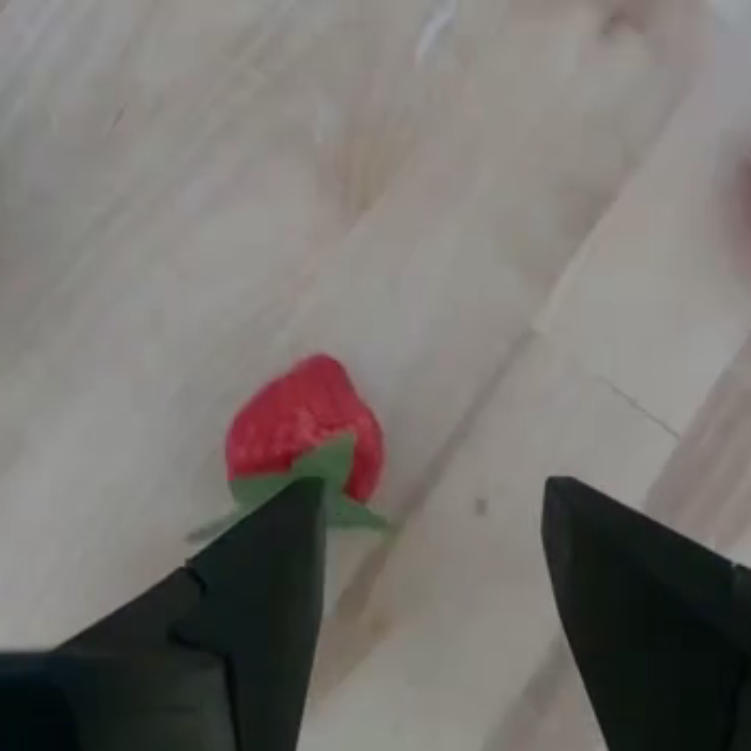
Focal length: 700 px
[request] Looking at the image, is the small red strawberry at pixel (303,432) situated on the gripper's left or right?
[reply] left
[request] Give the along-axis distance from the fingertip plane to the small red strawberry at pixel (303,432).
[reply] About 0.023 meters along the axis.
